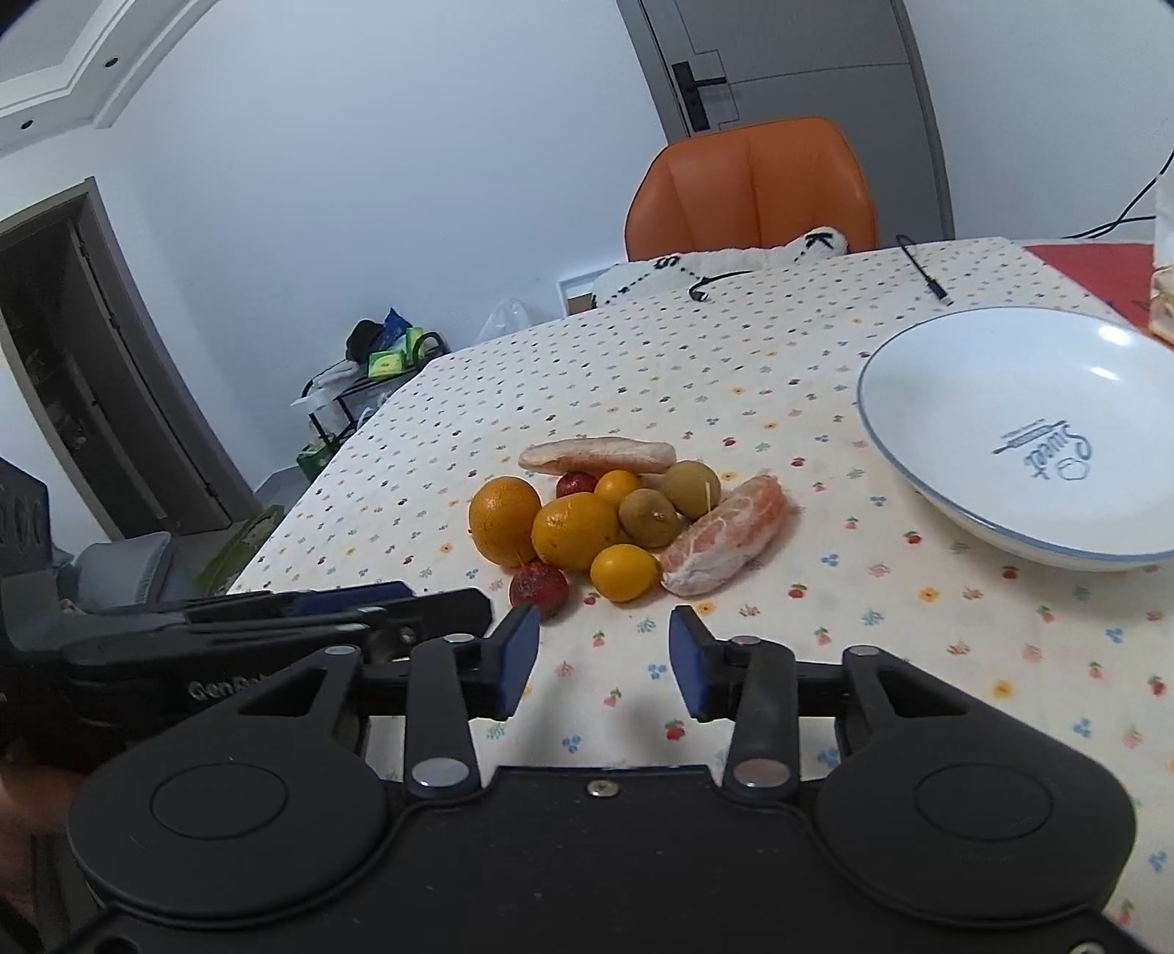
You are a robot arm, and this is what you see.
What's the grasp width for the small yellow fruit at (625, 571)? [cm] Number only.
Answer: 3
Please tell me the depth of the yellow citrus fruit at (503, 511) as seen from the camera. [cm] Number only.
Answer: 26
